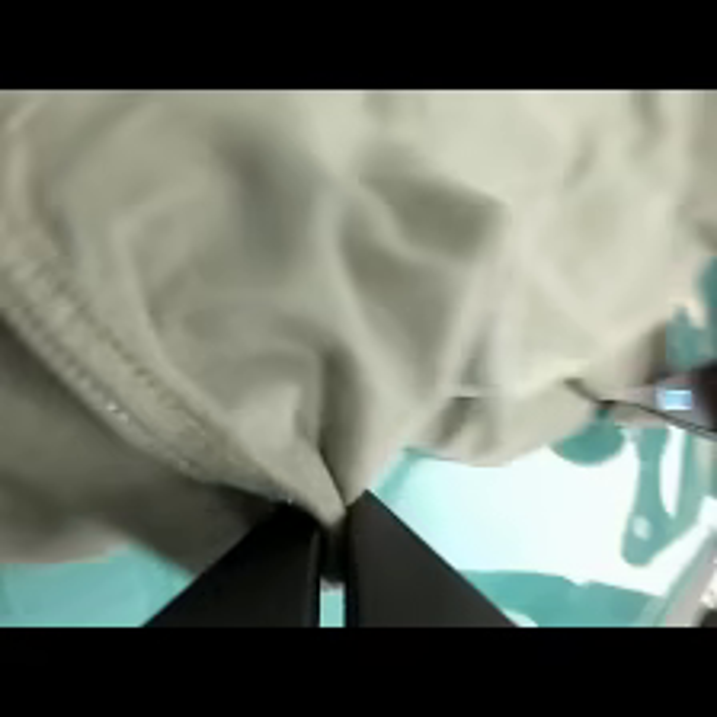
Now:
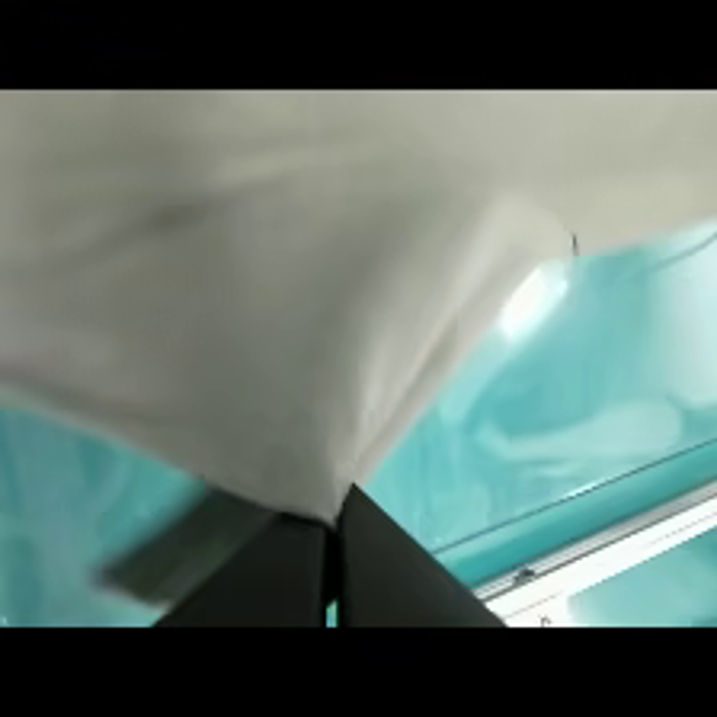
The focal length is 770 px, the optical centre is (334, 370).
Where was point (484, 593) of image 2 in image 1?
out of view
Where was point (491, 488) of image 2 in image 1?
out of view
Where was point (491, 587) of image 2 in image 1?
out of view
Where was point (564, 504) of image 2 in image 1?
out of view
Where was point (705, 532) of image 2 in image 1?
out of view
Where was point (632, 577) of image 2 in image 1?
out of view
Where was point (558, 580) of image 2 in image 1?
out of view
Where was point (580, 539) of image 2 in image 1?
out of view
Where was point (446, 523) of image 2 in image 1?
out of view
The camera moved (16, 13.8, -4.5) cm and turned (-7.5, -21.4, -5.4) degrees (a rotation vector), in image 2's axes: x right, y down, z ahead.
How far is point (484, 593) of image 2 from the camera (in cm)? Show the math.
In image 1: out of view, so can't triangulate
Depth by eye ≈ 43.9 cm
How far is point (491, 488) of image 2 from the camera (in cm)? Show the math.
In image 1: out of view, so can't triangulate
Depth by eye ≈ 42.7 cm
